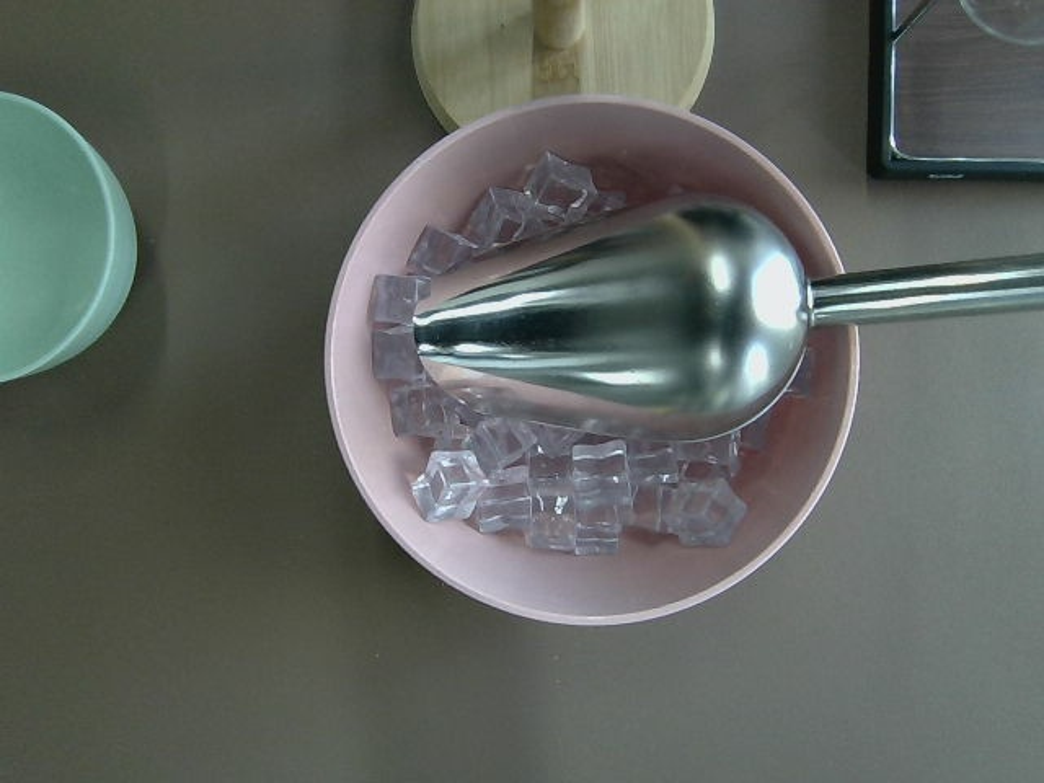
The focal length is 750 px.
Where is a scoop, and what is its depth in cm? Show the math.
Pixel: (658, 325)
Edges: (700, 199), (761, 412)
Size in pixels = √((761 - 700)² + (412 - 199)²) = 222 px
Real size ≈ 8.1 cm
Distance from the camera = focal length × real size / size in pixels = 750 × 8.1 / 222 = 27.4 cm
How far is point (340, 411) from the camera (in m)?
0.287
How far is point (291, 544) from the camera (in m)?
0.387
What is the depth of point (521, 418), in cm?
31.0
